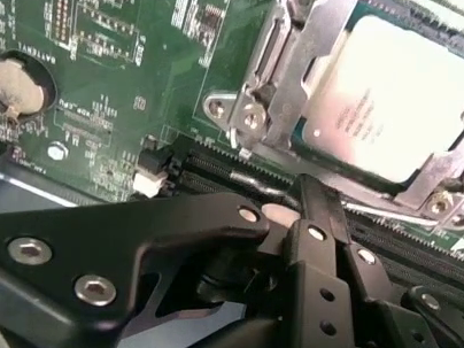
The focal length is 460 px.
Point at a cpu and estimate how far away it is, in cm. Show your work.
Position in the image: (397, 108)
Edges: (358, 168), (423, 38)
Span in pixels = √((423 − 358)² + (168 − 38)²) = 145 px
True span ≈ 4.4 cm
Depth = focal length × true span ÷ span in pixels = 460 × 4.4 ÷ 145 = 14.0 cm
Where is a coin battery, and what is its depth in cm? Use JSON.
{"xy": [17, 83], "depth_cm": 15.3}
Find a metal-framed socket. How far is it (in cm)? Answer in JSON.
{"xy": [258, 80], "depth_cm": 13.8}
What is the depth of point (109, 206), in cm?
8.9
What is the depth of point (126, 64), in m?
0.15
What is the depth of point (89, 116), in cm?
16.5
